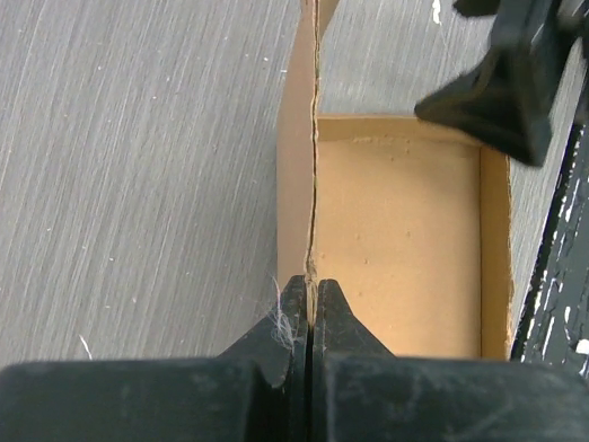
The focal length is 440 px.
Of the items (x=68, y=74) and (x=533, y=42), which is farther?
(x=68, y=74)

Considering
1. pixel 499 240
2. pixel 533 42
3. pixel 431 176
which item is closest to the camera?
pixel 533 42

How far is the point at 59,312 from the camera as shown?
40.3 centimetres

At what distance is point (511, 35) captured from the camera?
157 mm

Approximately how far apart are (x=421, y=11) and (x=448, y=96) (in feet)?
0.733

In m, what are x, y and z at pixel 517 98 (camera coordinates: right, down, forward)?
(0.100, -0.055, 0.194)

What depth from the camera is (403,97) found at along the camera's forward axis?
0.405 metres

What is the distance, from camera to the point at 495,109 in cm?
22.0

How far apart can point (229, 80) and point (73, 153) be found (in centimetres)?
15.7

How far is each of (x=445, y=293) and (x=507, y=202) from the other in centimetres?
9.6

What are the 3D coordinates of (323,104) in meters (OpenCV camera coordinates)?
(0.027, -0.107, 0.407)

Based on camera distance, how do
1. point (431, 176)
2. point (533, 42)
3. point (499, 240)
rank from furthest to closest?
point (431, 176) > point (499, 240) > point (533, 42)

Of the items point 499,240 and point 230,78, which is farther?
point 230,78

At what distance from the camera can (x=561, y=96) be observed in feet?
1.314

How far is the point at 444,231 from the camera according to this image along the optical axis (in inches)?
15.51

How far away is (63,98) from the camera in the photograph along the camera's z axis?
412 millimetres

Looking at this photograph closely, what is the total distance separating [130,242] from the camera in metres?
0.405

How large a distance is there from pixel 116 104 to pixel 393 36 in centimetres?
26.1

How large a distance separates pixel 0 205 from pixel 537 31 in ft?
1.439

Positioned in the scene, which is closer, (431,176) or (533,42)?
(533,42)

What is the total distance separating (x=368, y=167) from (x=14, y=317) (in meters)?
0.347

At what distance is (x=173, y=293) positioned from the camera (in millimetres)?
402

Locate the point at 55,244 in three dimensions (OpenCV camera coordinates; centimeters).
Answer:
(-21.6, 2.1, 40.6)
